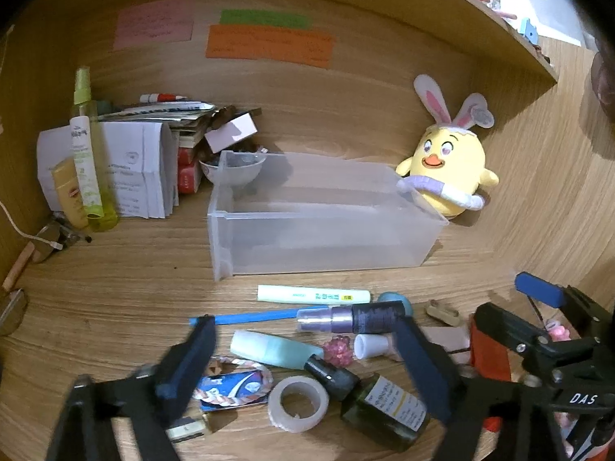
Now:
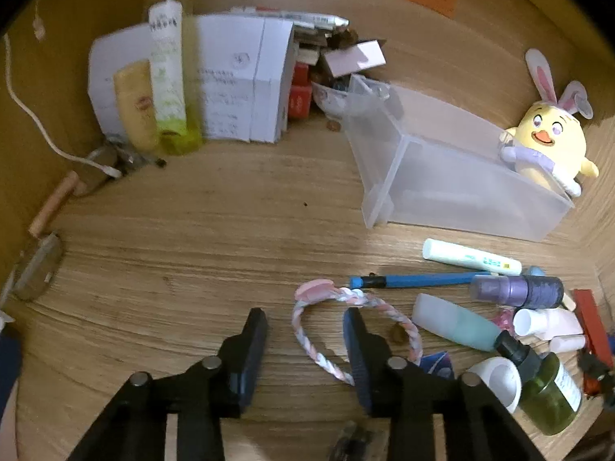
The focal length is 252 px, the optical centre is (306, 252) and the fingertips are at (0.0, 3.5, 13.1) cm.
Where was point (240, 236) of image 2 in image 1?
[126, 292]
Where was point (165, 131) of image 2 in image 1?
[89, 214]
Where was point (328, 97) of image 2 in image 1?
[210, 171]
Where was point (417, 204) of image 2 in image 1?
[259, 257]
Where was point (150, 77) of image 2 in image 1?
[75, 173]
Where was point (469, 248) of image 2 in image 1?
[301, 288]
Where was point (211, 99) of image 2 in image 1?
[119, 186]
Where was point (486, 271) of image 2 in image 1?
[322, 305]
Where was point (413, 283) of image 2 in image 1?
[239, 320]
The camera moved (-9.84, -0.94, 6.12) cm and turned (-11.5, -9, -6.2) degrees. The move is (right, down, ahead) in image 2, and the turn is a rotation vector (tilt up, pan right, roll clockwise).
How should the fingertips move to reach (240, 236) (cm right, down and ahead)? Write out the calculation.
Same point in image 1: (126, 292)
Lens distortion: too large to triangulate
Estimated depth ≈ 16.6 cm
Right of the camera ≈ -4.5 cm
Down from the camera ≈ -1.1 cm
From the fingertips = (right, down, depth) - fingertips = (-4.5, -1.1, 16.6) - (0.0, 3.5, 13.1) = (-4.5, -4.6, 3.5) cm
Between the fingers? no
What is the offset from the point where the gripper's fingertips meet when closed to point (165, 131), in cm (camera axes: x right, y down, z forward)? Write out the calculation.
Same point in image 1: (89, 214)
Lens distortion: too large to triangulate
Estimated depth ≈ 19.9 cm
Right of the camera ≈ -14.0 cm
Down from the camera ≈ -12.0 cm
From the fingertips = (right, down, depth) - fingertips = (-14.0, -12.0, 19.9) - (0.0, 3.5, 13.1) = (-14.0, -15.5, 6.8) cm
Between the fingers? no
